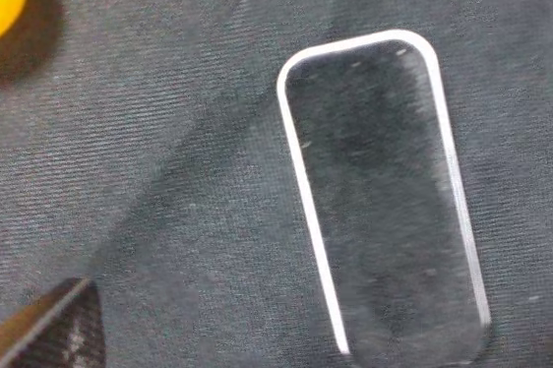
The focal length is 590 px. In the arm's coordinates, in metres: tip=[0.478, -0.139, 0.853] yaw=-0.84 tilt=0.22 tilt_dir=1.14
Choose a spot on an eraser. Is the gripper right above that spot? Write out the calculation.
Eraser: pixel (383, 199)
Spot straight below the gripper: (343, 190)
Gap right in the picture ≈ 0.015 m
Gap up in the picture ≈ -0.004 m
Picture right, in the arm's axes = (cos(yaw), sin(yaw)) = (cos(-0.84), sin(-0.84)) = (0.667, -0.745)
Picture up, in the arm's axes = (-sin(yaw), cos(yaw)) = (0.745, 0.667)
Move = gap right · picture right + gap up · picture up = 0.015 · (0.667, -0.745) + (-0.004) · (0.745, 0.667) = (0.007, -0.014) m
Target = tip + move = (0.478, -0.139) + (0.007, -0.014) = (0.485, -0.153) m
Length of the move = √(0.007² + (-0.014)²) = 0.016 m
Lined up (within 0.02 m)? 0.016 < 0.02, so yes
